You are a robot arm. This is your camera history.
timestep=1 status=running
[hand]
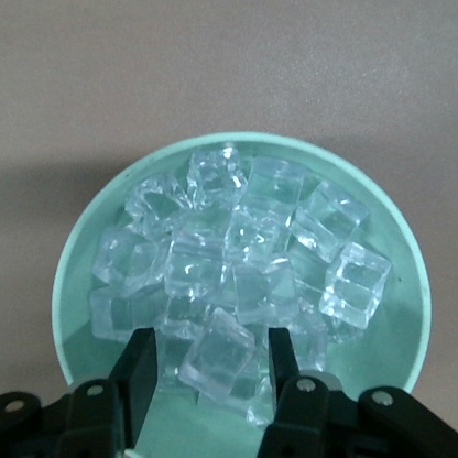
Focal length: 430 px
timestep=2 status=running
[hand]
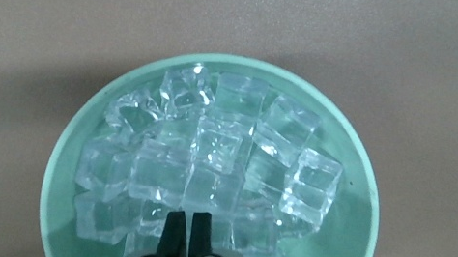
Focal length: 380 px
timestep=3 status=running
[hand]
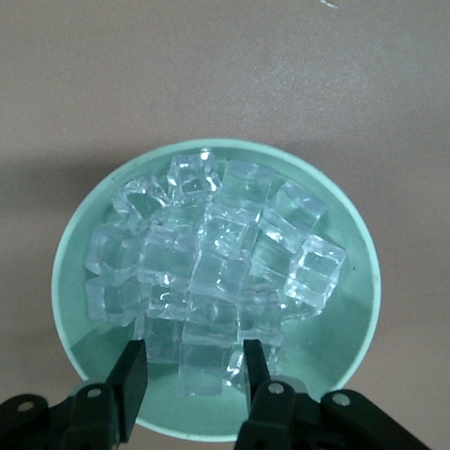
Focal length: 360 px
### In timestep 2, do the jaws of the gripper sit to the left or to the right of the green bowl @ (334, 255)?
left

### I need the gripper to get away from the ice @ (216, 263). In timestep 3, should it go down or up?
down

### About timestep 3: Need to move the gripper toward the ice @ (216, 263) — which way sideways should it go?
right

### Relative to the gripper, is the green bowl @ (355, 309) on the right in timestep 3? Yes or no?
yes

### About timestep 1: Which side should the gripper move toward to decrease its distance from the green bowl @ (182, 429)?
left

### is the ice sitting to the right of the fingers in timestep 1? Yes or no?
yes

